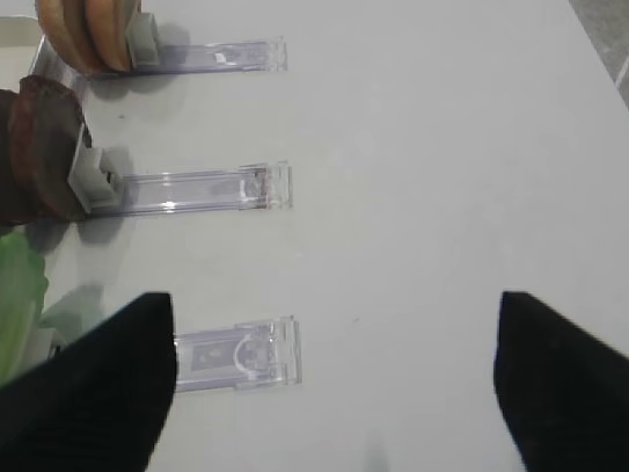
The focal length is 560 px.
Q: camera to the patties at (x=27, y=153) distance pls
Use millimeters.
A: 324 mm.
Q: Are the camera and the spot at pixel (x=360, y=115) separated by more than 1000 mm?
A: No.
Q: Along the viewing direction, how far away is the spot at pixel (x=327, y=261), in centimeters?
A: 37.2 cm.
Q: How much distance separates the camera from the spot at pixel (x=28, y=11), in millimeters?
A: 532 mm.
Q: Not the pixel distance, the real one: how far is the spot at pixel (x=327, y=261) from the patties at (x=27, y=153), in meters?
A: 0.187 m.
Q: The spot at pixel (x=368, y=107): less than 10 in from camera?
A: No.
